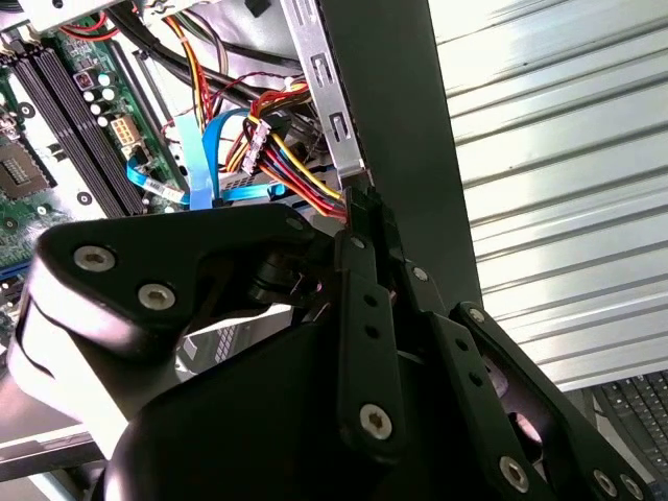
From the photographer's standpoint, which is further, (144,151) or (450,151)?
(144,151)

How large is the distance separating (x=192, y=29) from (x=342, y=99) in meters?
0.18

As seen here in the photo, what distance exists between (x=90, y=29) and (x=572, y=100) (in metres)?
0.35

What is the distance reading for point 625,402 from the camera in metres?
0.51

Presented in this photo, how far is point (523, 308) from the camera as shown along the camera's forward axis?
426mm

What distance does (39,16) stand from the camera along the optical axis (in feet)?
0.49

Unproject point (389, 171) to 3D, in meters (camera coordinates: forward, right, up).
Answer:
(0.171, 0.024, 0.032)

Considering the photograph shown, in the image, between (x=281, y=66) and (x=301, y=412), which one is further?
(x=281, y=66)

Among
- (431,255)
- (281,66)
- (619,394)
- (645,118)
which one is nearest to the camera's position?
(431,255)

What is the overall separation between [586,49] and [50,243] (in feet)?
1.20

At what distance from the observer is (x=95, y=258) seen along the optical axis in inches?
2.91

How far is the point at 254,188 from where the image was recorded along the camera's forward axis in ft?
0.89

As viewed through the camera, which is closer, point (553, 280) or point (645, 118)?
point (645, 118)

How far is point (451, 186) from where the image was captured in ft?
0.57

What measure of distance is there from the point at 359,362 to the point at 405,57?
11.8cm

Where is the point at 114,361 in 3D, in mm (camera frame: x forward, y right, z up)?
(71, -38, -20)

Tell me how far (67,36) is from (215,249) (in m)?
0.29

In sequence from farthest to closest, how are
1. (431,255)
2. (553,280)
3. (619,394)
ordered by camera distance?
(619,394), (553,280), (431,255)

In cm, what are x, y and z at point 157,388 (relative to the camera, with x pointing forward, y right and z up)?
(7.3, -3.1, -2.5)

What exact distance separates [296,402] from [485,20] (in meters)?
0.32

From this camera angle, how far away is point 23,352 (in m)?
0.08

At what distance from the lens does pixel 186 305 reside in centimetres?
7.4

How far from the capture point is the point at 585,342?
45.0cm
